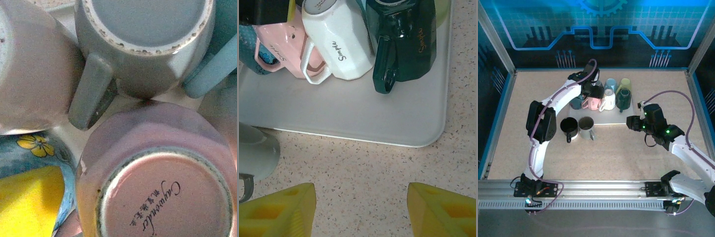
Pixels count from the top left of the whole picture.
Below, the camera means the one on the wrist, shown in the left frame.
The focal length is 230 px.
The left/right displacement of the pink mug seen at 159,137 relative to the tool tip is 0.1 cm right.
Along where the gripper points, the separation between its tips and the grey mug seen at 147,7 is 2.8 cm.
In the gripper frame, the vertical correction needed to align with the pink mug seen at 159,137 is 2.5 cm up.
